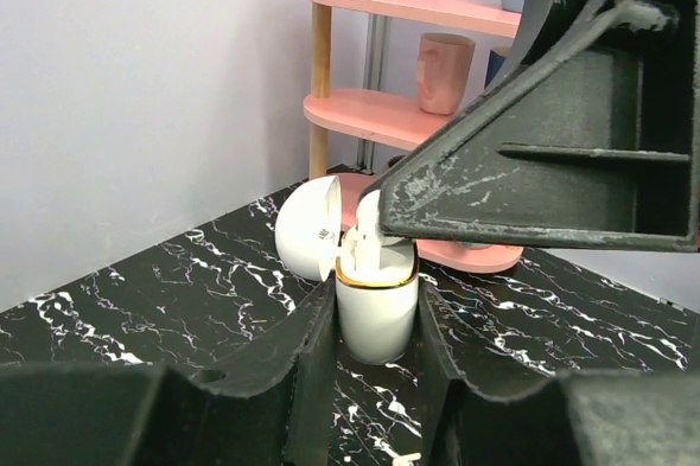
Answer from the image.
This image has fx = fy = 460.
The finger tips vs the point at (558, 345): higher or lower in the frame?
higher
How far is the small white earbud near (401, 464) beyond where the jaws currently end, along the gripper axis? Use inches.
~1.5 inches
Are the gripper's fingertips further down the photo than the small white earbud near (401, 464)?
no
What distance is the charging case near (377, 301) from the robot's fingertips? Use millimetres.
~34 millimetres
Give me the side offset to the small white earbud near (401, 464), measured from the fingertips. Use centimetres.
right: 2.1 centimetres
